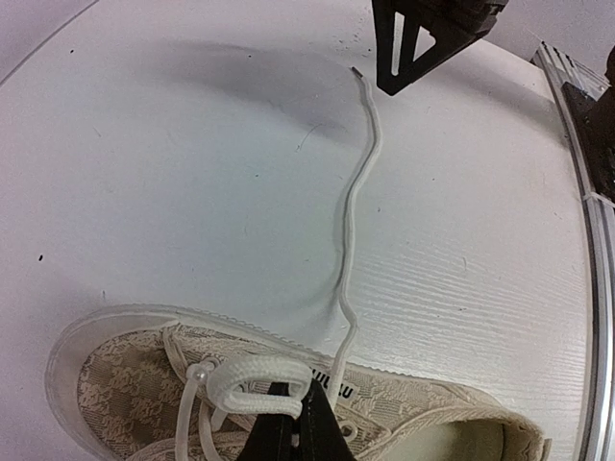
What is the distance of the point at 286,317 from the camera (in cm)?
18.9

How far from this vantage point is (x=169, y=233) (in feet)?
0.681

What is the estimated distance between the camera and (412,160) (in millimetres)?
252

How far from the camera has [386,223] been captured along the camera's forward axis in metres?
0.224

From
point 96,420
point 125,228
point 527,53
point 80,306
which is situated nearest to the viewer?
point 96,420

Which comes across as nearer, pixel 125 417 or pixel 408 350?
pixel 125 417

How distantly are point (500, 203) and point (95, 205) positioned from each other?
12.75 inches

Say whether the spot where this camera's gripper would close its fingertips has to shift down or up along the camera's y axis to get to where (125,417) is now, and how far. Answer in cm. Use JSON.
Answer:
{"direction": "down", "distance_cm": 3.9}

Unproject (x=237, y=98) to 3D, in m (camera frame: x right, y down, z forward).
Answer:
(-0.054, -0.111, 0.270)

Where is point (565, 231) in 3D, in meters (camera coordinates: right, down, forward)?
(0.248, 0.007, 0.236)

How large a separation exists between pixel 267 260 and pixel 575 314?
10.09 inches

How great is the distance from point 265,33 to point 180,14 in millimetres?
128

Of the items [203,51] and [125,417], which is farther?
[203,51]

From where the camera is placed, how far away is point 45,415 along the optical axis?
0.142 metres

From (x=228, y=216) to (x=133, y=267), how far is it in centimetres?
7.3

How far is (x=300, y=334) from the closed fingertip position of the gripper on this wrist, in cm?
9.2

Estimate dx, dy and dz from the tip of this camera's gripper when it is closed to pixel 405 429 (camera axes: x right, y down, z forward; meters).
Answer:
(0.040, 0.027, 0.010)

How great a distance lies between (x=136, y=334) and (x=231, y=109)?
0.199m

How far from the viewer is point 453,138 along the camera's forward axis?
0.885 ft

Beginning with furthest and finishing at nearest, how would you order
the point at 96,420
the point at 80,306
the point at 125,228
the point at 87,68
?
the point at 87,68
the point at 125,228
the point at 80,306
the point at 96,420

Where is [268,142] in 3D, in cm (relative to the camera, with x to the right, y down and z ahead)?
(-2.4, -6.4, 24.9)

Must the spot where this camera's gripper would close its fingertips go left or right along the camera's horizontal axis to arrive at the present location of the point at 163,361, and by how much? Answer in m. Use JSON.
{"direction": "left", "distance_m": 0.066}

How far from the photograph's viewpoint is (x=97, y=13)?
0.351m

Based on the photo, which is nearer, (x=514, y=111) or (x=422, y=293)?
(x=422, y=293)

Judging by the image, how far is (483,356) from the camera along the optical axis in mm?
183

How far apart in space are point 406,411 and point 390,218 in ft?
0.465

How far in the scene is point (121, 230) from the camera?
0.206m
